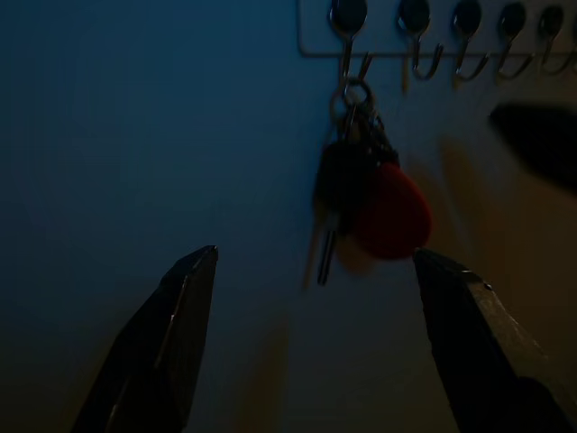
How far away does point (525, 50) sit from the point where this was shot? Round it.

22 cm

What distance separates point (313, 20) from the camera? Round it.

16 cm

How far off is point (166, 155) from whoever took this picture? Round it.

14 cm

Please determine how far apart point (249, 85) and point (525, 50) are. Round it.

19 cm

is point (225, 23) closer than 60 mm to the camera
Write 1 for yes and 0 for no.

0

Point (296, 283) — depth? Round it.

19 cm

